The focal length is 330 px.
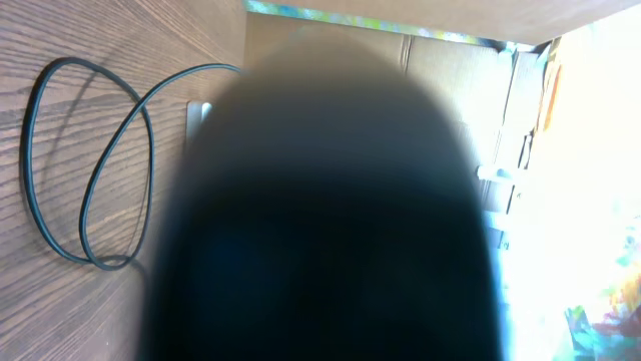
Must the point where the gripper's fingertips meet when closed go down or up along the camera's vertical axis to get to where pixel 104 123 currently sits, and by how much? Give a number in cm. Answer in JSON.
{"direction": "up", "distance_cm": 8.7}

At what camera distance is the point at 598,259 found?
1.02 meters

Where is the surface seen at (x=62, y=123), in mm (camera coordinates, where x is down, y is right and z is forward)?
(-44, -199, 247)

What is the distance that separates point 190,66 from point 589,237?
119.8 cm

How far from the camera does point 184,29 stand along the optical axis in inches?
18.09

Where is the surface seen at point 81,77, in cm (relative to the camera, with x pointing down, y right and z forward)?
(-8.4, -19.6, 26.3)

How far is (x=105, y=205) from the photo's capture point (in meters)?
0.31

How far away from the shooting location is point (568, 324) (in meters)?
1.07

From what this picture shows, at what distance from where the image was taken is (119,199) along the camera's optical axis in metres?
0.34

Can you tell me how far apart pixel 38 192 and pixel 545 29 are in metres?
0.93

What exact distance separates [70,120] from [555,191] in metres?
1.14

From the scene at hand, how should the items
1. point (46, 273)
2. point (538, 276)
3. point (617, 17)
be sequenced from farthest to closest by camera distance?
point (538, 276) > point (617, 17) > point (46, 273)

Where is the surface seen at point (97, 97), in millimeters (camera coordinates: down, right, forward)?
(-74, -198, 285)

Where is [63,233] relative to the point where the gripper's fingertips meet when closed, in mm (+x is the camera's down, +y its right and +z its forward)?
(8, -207, 165)

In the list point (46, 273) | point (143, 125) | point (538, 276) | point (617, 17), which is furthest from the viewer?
point (538, 276)

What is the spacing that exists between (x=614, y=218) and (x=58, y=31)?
133.8 cm

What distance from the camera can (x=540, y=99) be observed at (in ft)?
2.96

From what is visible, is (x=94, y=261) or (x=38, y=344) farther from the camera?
(x=94, y=261)

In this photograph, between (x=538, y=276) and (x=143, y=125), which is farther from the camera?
(x=538, y=276)

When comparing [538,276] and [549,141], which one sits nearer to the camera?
[549,141]

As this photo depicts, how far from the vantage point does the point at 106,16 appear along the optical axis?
0.29 m

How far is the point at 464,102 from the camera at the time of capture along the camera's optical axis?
2.977 feet

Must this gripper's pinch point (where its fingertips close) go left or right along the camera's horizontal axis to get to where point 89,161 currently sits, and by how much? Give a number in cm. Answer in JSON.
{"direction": "left", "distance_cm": 20.3}

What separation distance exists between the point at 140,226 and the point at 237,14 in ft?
1.86

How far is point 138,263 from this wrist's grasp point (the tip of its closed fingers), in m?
0.37

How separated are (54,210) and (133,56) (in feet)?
0.57

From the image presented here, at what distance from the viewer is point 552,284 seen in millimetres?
1037
